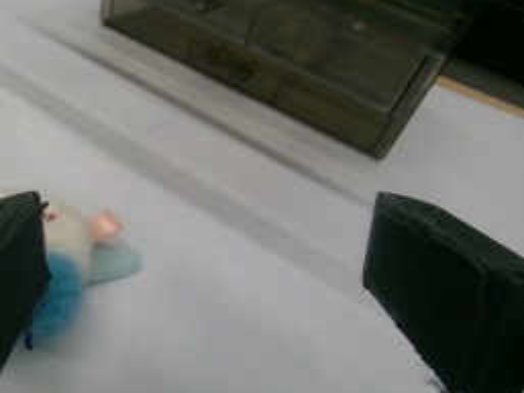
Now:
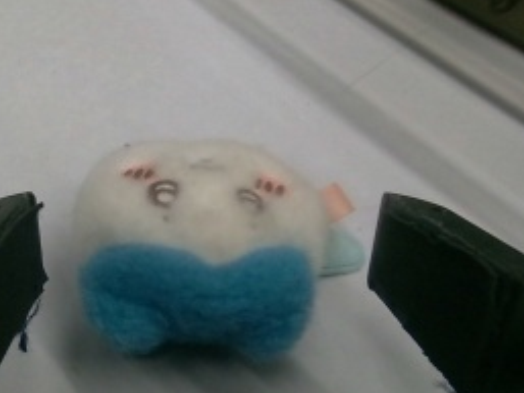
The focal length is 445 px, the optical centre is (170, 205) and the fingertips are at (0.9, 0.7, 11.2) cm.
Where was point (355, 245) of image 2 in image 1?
[133, 255]
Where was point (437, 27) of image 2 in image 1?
[206, 93]
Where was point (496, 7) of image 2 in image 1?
[240, 76]
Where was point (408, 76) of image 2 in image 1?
[183, 130]
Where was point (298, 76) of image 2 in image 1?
[95, 139]
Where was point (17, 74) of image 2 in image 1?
out of view
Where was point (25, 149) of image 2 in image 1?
out of view
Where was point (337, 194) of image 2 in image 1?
[107, 218]
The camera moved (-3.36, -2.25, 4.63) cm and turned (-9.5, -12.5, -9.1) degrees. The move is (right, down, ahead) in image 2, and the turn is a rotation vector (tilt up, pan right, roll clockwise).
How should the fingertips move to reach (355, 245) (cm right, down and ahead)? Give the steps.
In image 1: (133, 255)
Lens distortion: small
Without the rotation = (133, 255) rotated by (9.5, 12.5, 9.1) degrees = (229, 182)
Parallax in x = 229 - 355 = -126 px
Pixels from centre = 229 - 170 = 59 px
Depth = (focal length × move right - pixels from centre × move ahead) / parallax = (445 × (-3.36) - 59 × 4.63) / (-126) = (-1495.2 - 273.17) / (-126) = -1768.37 / (-126) = 14.0 cm
Right of the camera = (x - centre x) × depth / focal length = (355 - 170) × 14.0 / 445 = 5.8 cm
Down from the camera = (y - centre y) × depth / focal length = (245 - 205) × 14.0 / 445 = 1.3 cm
From the fingertips = (right, down, depth) - fingertips = (5.8, 1.3, 14.0) - (0.9, 0.7, 11.2) = (4.9, 0.6, 2.8) cm
Between the fingers? no
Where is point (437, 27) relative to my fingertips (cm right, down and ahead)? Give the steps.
In image 1: (206, 93)
Lens distortion: small
Without the rotation = (206, 93) rotated by (9.5, 12.5, 9.1) degrees = (338, 19)
Parallax in x = 338 - 437 = -99 px
Pixels from centre = 338 - 170 = 168 px
Depth = (focal length × move right - pixels from centre × move ahead) / parallax = (445 × (-3.36) - 168 × 4.63) / (-99) = (-1495.2 - 777.84) / (-99) = -2273.04 / (-99) = 23.0 cm
Right of the camera ≈ 14.0 cm
Down from the camera ≈ -9.3 cm
From the fingertips = (right, down, depth) - fingertips = (14.0, -9.3, 23.0) - (0.9, 0.7, 11.2) = (13.1, -10.0, 11.8) cm
Between the fingers? no
